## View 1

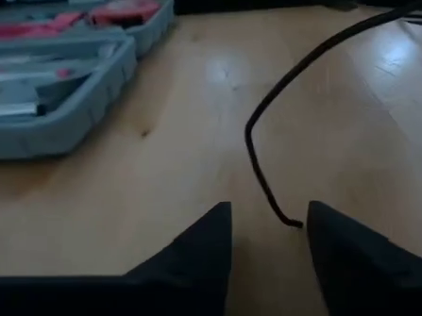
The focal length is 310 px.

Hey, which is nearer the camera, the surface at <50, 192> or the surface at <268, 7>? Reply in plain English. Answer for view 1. Checking the surface at <50, 192> against the surface at <268, 7>, the one with less depth is the surface at <50, 192>.
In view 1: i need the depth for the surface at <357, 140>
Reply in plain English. The camera's distance to the surface at <357, 140> comes out to 14.5 cm.
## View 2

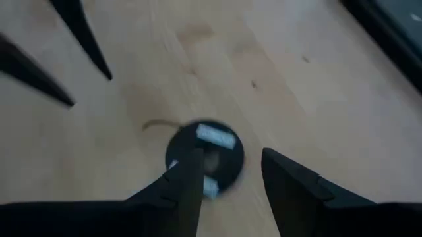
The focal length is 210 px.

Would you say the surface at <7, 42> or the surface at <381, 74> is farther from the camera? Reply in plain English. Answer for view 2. As for the surface at <7, 42> and the surface at <381, 74>, the farther away is the surface at <381, 74>.
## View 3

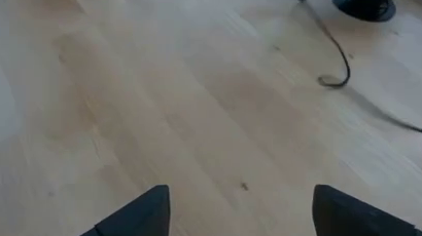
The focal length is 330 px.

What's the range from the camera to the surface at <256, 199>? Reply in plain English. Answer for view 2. Looking through the camera, the surface at <256, 199> is about 20.3 cm away.
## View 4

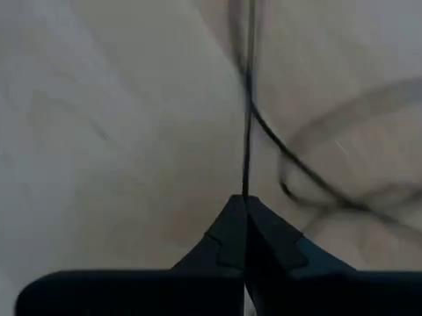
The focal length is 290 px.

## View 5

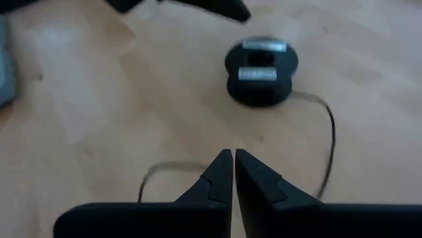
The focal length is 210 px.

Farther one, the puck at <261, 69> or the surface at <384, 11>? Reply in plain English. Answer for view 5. Of the two, the puck at <261, 69> and the surface at <384, 11>, the farther is the surface at <384, 11>.
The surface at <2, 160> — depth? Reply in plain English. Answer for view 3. From where the picture was taken, the surface at <2, 160> is about 21.1 cm away.
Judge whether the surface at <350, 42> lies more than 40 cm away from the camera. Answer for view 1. nope
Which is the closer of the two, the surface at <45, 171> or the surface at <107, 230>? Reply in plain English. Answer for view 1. Of the surface at <107, 230> and the surface at <45, 171>, the one nearer the lens is the surface at <107, 230>.
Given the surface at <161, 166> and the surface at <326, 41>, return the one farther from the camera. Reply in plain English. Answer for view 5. Comparing the surface at <161, 166> with the surface at <326, 41>, the object at greater depth is the surface at <326, 41>.
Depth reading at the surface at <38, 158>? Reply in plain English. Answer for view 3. The distance from the camera to the surface at <38, 158> is 21.4 cm.
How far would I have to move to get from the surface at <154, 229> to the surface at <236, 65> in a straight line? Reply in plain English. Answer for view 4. The real-world distance between the surface at <154, 229> and the surface at <236, 65> is approximately 7.7 cm.
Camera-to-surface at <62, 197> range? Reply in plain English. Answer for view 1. The distance from the camera to the surface at <62, 197> is 14.2 cm.
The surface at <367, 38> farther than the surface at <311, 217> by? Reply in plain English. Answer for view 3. Along the optical axis, the surface at <367, 38> is offset behind the surface at <311, 217> by 12.8 cm.
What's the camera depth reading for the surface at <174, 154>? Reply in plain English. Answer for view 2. The distance between the lens and the surface at <174, 154> is 18.4 cm.
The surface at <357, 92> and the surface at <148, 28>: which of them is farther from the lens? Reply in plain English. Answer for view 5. Of the surface at <357, 92> and the surface at <148, 28>, the more remote from the camera is the surface at <148, 28>.
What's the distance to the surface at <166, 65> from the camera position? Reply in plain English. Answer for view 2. Looking through the camera, the surface at <166, 65> is about 25.0 cm away.
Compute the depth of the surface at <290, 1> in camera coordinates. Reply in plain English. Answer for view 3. The camera is separated from the surface at <290, 1> by 36.4 cm.
